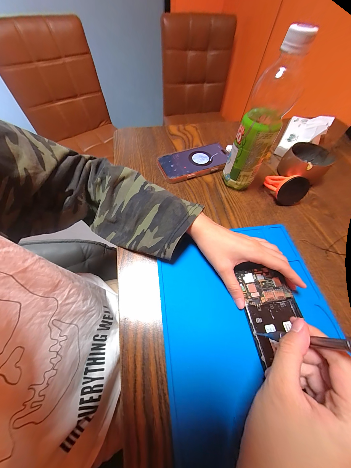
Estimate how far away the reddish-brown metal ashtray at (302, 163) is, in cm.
35.7
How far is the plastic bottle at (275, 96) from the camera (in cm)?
26.7
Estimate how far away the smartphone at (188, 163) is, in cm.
37.3
